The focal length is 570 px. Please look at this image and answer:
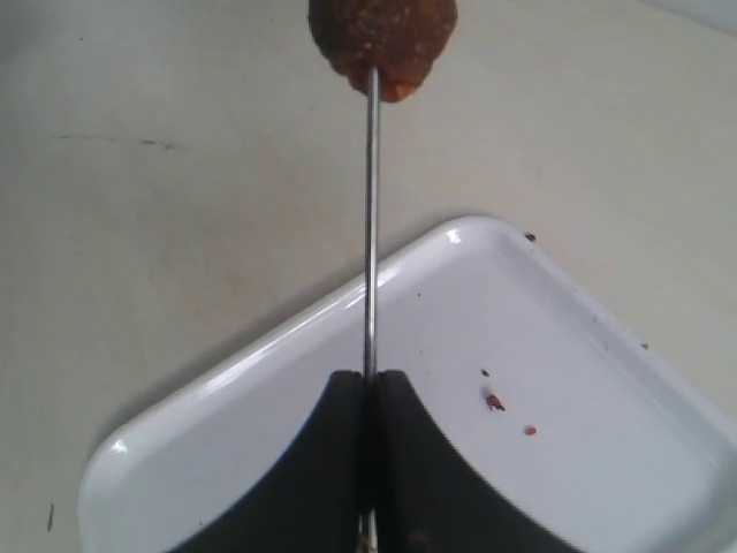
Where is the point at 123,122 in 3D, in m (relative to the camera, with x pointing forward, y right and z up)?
(0.501, -0.212, 0.114)

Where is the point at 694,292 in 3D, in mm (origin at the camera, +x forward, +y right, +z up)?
(254, 146, -17)

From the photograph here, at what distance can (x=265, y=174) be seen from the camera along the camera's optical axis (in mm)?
398

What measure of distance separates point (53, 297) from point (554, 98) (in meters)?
0.352

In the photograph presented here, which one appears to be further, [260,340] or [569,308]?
[260,340]

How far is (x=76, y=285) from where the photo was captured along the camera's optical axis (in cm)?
38.6

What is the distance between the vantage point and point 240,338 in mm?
315

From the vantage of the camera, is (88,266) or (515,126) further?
(88,266)

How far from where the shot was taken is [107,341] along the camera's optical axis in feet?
1.131

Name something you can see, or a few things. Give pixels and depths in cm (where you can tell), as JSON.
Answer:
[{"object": "date", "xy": [382, 35], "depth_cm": 9.7}, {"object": "skewer", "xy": [369, 230]}, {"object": "tray", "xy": [289, 403], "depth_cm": 27.9}]

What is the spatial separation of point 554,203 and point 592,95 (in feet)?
0.291

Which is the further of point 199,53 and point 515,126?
point 199,53

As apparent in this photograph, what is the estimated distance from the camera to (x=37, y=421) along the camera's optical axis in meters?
0.324

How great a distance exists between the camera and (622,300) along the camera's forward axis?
26.2cm

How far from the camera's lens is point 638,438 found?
22.3 cm

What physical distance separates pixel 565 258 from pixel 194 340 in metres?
0.207

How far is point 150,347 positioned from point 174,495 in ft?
0.307

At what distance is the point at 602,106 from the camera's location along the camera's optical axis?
1.115ft
